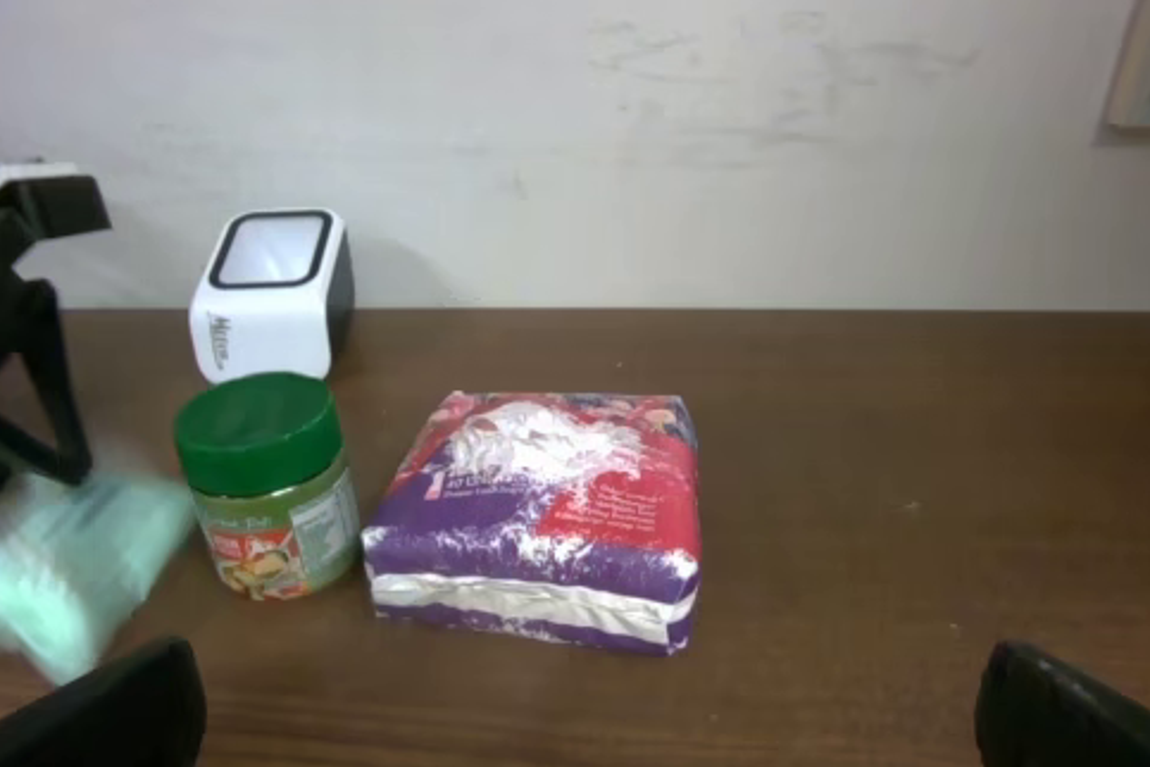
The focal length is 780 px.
- gripper opening for the green lid: 0.061 meters
- measured depth of the green lid: 0.311 meters
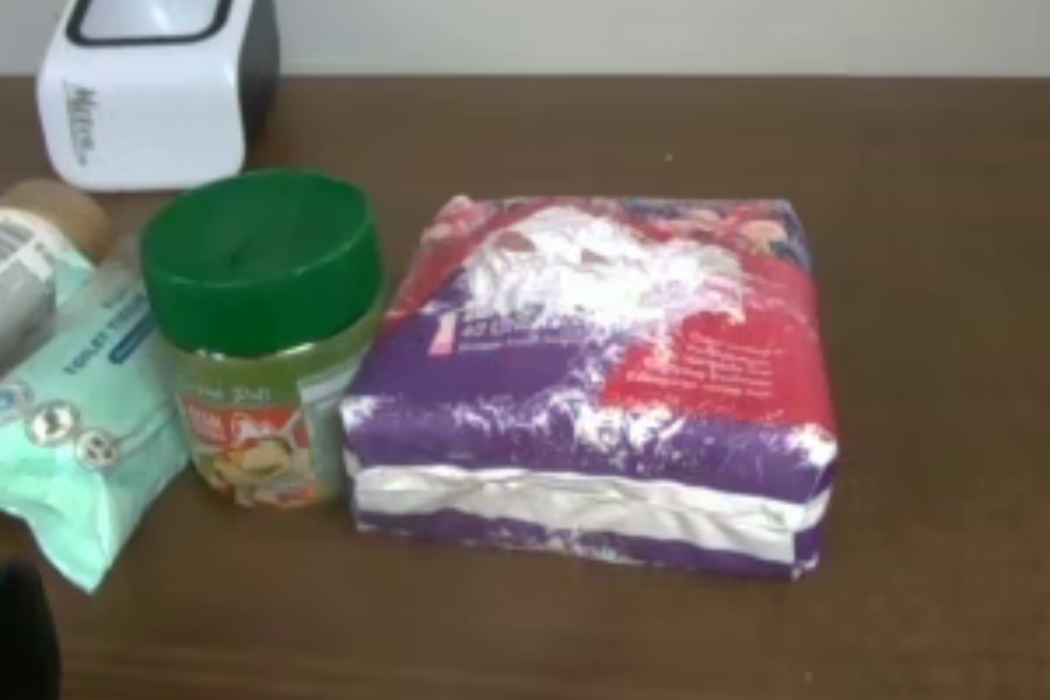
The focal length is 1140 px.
- measured depth of the green lid: 0.309 meters
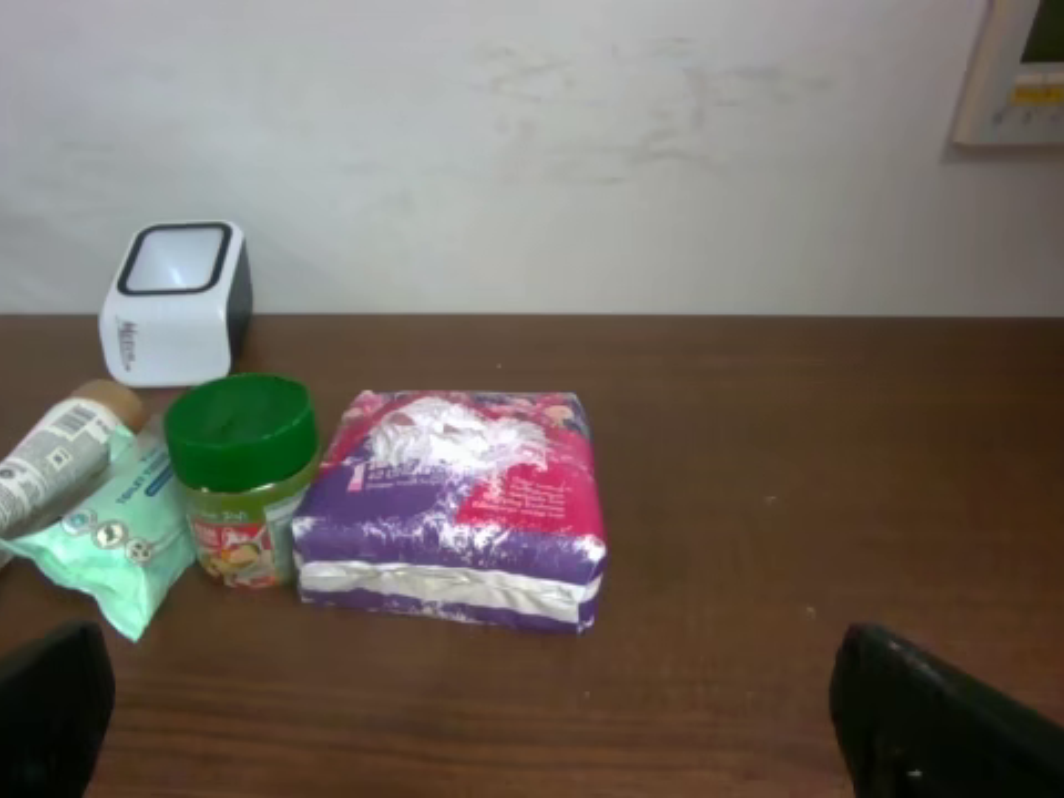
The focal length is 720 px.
- measured depth of the green lid: 0.309 meters
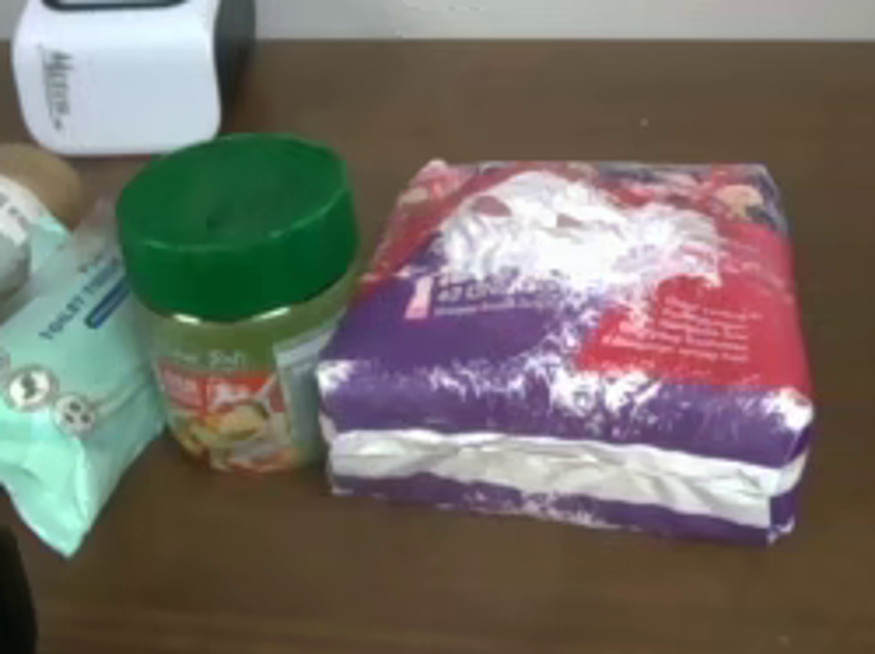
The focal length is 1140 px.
- measured depth of the green lid: 0.310 meters
